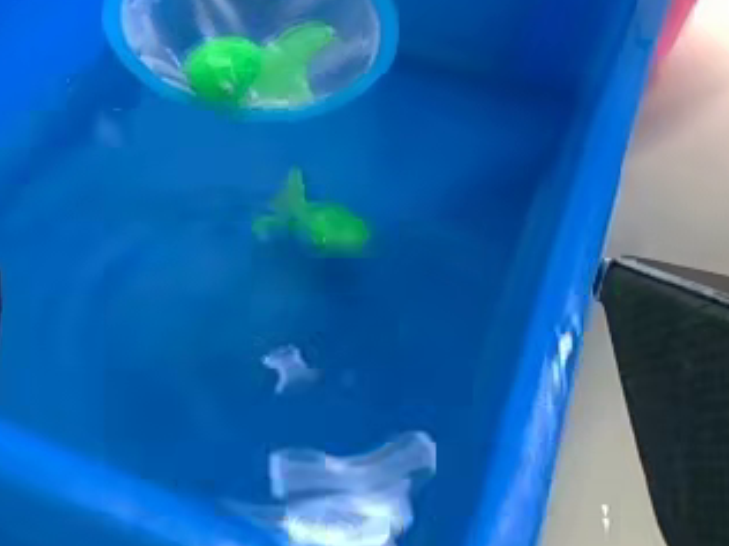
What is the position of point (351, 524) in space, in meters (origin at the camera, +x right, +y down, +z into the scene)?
(-0.003, 0.057, 0.203)

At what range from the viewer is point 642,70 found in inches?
9.73

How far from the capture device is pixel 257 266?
0.261 metres

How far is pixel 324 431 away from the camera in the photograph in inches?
8.73

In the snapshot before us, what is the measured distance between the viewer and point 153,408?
8.65 inches

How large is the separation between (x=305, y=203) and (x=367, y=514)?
107 mm

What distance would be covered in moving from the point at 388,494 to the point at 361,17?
0.415 feet

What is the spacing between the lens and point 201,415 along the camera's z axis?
0.220m

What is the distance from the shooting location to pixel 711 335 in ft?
0.263

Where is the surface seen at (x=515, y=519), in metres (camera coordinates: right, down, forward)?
(0.023, 0.038, 0.142)

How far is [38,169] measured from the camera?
0.277 metres

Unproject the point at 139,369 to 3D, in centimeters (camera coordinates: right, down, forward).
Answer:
(-5.8, 2.5, 22.8)

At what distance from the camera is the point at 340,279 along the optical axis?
0.857 ft

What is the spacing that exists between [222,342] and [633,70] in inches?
5.03

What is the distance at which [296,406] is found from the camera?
0.742 feet
